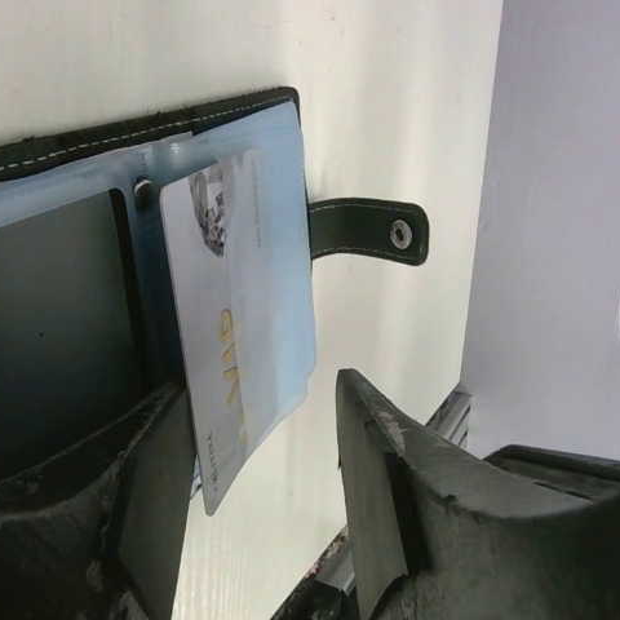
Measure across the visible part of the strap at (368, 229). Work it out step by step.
Physical size ≈ 1.9 cm
Opposite edges: (367, 254), (370, 199)
Size in the image = √((370 - 367)² + (254 - 199)²) = 55 px
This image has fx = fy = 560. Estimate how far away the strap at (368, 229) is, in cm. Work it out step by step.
Distance from the camera = focal length × physical size / size in the image = 560 × 1.9 / 55 = 19.3 cm
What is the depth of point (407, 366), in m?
0.36
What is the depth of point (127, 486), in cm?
7.7
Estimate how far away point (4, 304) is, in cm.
9.2
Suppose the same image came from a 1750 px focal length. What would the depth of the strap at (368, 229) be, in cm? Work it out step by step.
Distance from the camera = focal length × physical size / size in the image = 1750 × 1.9 / 55 = 60.5 cm
